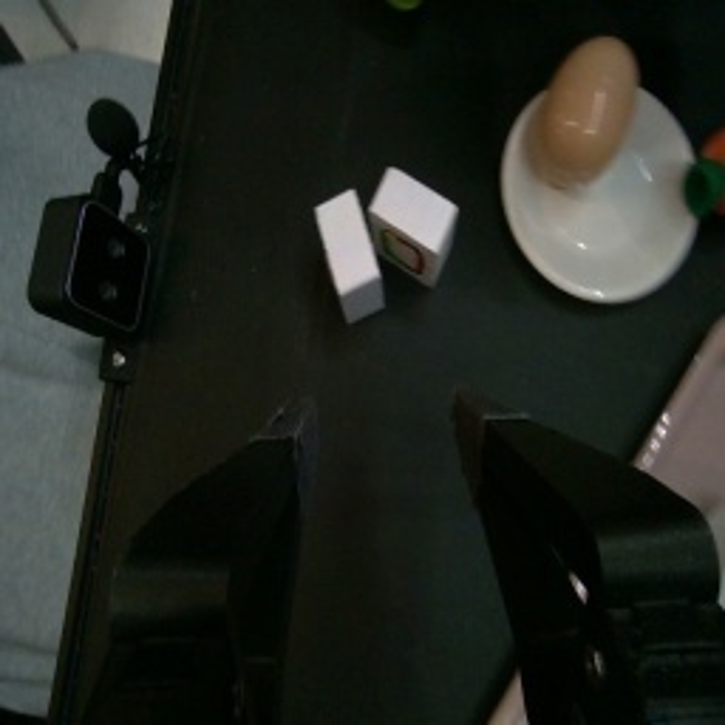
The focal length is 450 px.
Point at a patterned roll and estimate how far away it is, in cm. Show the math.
Location: (414, 225)
Opposite edges: (371, 202), (448, 249)
Size in the image = sqrt((448 - 371)**2 + (249 - 202)**2) = 90 px
Real size ~ 5.3 cm
Distance from the camera = focal length * real size / size in the image = 450 * 5.3 / 90 = 26.5 cm
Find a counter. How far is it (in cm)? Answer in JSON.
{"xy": [338, 426], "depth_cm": 28.4}
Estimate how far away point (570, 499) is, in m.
0.08
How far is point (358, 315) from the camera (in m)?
0.29
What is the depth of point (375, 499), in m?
0.27
